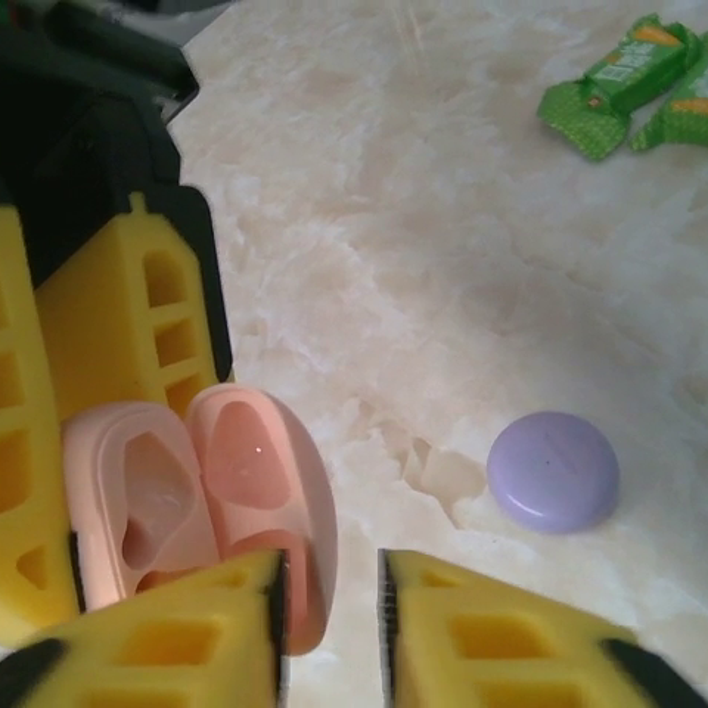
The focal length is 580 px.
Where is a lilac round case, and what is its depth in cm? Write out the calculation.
Position in the image: (553, 471)
Endpoints: (487, 472), (618, 472)
Size in the image = 618 - 487 = 131 px
Actual size ≈ 4.8 cm
Depth = focal length * actual size / size in the image = 580 * 4.8 / 131 = 21.3 cm
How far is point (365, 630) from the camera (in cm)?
23.9
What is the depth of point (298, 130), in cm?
43.2
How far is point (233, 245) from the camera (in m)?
0.395
